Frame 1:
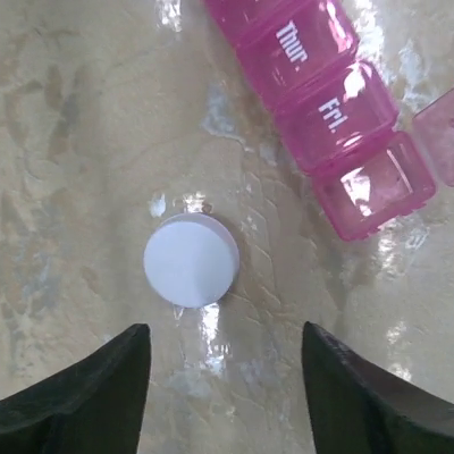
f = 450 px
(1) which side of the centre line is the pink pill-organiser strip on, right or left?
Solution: right
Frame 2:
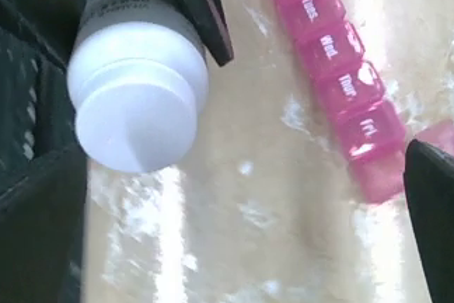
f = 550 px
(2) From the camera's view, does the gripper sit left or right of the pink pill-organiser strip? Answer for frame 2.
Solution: left
